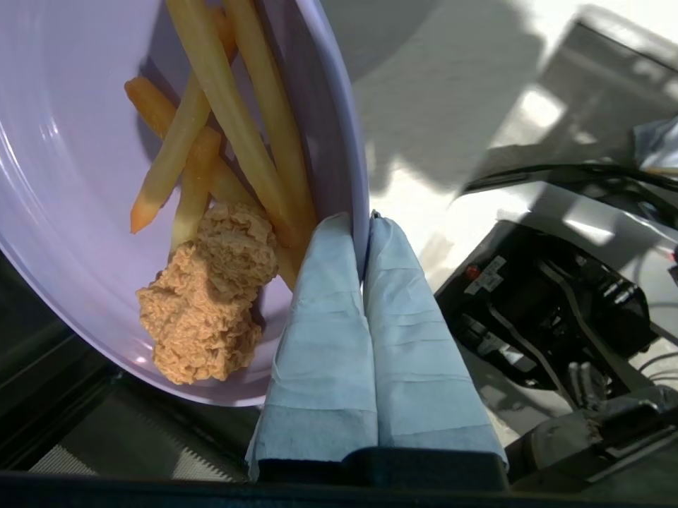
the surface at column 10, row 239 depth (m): 0.198
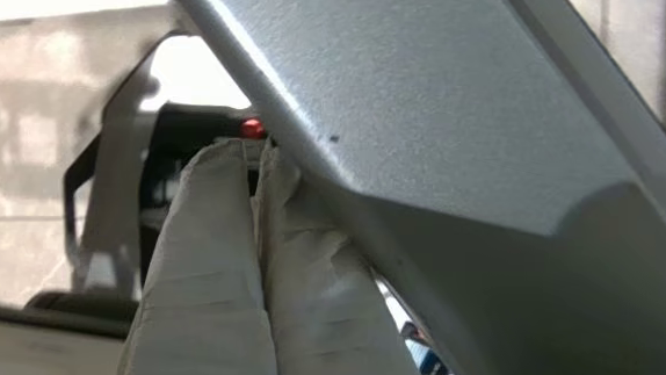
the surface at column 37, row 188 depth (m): 1.305
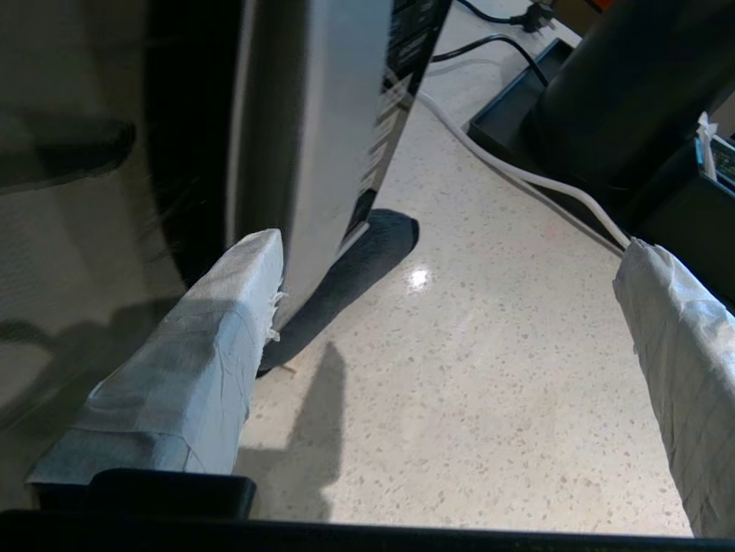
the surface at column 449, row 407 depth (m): 0.295
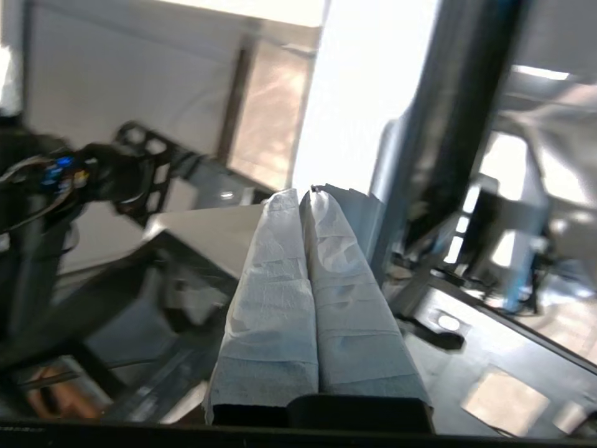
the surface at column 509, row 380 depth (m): 0.415
